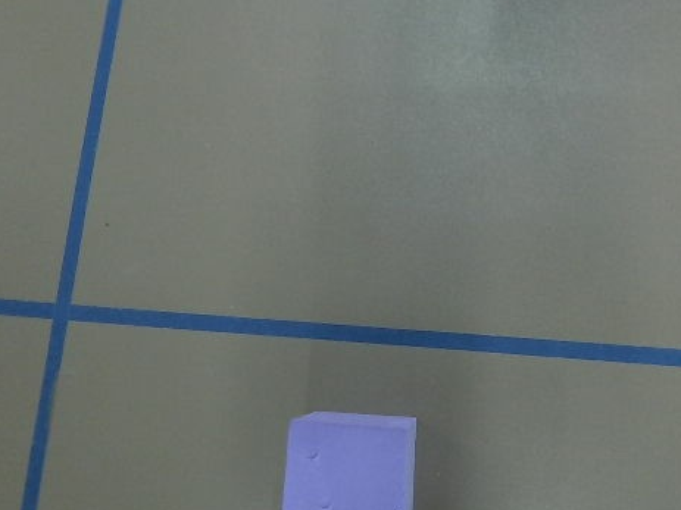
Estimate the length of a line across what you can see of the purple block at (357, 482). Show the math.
Physical size ≈ 6.3 cm
Edges: (285, 478), (411, 486)
Apparent size = sqrt((411 - 285)^2 + (486 - 478)^2) = 126 px
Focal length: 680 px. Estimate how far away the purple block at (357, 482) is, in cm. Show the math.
Depth = focal length * physical size / apparent size = 680 * 6.3 / 126 = 34.0 cm
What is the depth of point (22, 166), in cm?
44.3
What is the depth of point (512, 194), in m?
0.418
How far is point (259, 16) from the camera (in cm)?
44.9
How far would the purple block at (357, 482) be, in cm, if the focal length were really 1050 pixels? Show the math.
Depth = focal length * physical size / apparent size = 1050 * 6.3 / 126 = 52.5 cm
